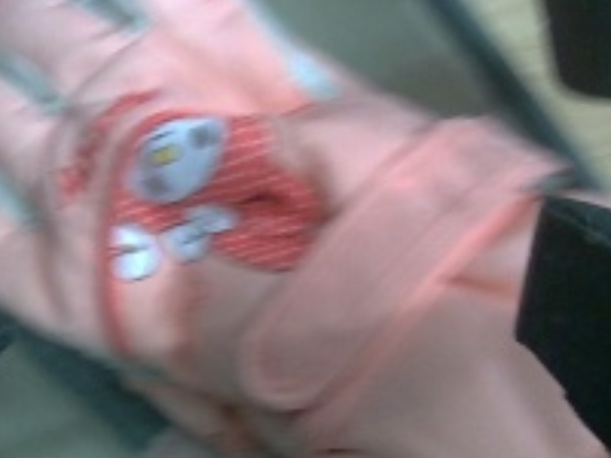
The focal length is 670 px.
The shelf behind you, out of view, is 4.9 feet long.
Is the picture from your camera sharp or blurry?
Blurry

please estimate depth for point 307,309
0.140 m

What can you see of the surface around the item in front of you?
It is a grey-green surface with a dark edge, and there is a pale tan area beyond it.

depth from camera for the pink glove at 267,239
0.143 m

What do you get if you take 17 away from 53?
Thirty-six (36)

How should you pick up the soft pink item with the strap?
Close your gripper gently on a fold of the fabric and lift slowly, without pulling on the decoration.

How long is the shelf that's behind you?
The shelf is 4.9 feet long.

Quick one: depth of point 270,80?
0.155 m

From this vantage point, how far off is point 554,251?
0.087 m

